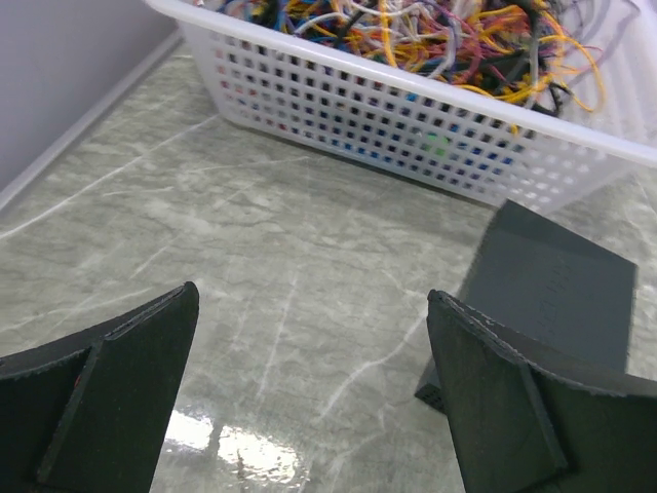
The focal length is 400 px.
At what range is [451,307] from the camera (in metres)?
0.122

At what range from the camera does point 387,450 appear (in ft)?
0.686

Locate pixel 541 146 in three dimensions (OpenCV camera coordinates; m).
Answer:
(0.128, -0.061, 0.238)

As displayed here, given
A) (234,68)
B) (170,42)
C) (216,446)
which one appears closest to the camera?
(216,446)

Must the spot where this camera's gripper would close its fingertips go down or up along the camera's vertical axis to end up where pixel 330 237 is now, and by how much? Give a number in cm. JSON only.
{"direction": "up", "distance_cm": 2.6}

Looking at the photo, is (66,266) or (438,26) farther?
(438,26)

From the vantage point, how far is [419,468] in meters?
0.206

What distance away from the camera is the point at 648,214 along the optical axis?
34.4 cm

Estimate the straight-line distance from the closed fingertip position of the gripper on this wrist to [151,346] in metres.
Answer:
0.059

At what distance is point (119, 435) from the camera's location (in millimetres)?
94

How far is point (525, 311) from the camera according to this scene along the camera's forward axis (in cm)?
24.0

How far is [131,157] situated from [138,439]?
0.244 m

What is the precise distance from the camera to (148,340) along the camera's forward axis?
10.9 centimetres

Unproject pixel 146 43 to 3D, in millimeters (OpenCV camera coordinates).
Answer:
(-182, -207, 400)

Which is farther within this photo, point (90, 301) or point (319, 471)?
point (90, 301)

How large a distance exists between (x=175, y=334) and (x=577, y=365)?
0.358ft

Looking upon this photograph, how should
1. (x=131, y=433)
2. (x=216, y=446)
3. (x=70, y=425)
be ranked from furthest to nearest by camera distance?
1. (x=216, y=446)
2. (x=131, y=433)
3. (x=70, y=425)

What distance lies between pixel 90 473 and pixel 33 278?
19.5 cm

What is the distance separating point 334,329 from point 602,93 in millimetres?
279

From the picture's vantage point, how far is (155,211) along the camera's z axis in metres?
0.272

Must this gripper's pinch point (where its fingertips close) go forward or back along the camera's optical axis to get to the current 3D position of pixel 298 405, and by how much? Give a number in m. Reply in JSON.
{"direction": "forward", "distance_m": 0.066}

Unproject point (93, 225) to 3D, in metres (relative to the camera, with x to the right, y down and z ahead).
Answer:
(-0.151, -0.015, 0.259)

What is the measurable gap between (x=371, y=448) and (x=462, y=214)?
0.609ft

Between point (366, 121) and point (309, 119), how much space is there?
0.044 meters

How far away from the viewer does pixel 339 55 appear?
0.217 metres

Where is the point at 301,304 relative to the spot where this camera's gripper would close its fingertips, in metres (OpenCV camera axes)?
(-0.010, 0.016, 0.099)

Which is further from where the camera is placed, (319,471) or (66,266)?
(66,266)
